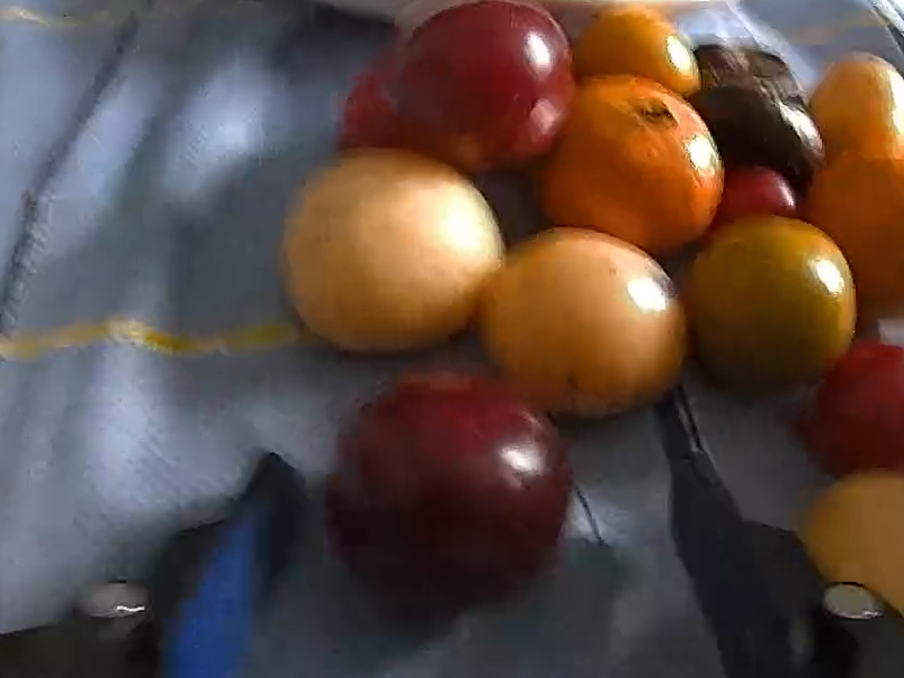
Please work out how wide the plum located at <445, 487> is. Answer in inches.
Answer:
Approximately 1.5 in
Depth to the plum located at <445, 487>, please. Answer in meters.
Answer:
Approximately 0.099 m
